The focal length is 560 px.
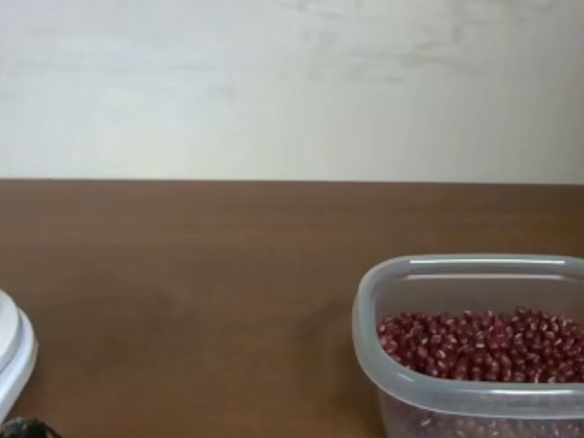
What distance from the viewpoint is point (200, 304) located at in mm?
421

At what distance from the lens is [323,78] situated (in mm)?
580

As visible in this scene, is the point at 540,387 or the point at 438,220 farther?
the point at 438,220

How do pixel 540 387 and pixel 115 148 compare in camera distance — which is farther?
pixel 115 148

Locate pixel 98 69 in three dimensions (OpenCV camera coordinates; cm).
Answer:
(-19.6, -15.2, 58.9)

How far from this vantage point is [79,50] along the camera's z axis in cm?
58.1

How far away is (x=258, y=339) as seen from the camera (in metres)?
0.383

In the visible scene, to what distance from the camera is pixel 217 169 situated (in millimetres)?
632

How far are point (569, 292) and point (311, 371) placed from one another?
16.6 centimetres

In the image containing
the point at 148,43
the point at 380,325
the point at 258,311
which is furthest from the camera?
the point at 148,43

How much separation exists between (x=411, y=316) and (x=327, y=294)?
0.359 feet

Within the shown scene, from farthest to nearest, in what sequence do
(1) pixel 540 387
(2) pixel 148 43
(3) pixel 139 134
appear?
(3) pixel 139 134 > (2) pixel 148 43 > (1) pixel 540 387

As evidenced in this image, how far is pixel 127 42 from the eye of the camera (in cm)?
57.5

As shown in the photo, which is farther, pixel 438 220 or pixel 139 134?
pixel 139 134

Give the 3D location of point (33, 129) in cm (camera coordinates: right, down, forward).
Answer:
(-27.8, -9.6, 62.1)

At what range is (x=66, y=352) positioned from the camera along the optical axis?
14.78 inches

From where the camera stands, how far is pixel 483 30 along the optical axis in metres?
0.550

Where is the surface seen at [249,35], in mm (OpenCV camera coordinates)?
(-41, -182, 566)

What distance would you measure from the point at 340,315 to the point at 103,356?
0.541 ft

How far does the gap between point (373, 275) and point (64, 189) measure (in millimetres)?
422

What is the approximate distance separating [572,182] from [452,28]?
22.7cm

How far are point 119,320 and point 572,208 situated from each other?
0.448 meters

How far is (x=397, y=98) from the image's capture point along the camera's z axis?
0.586 m
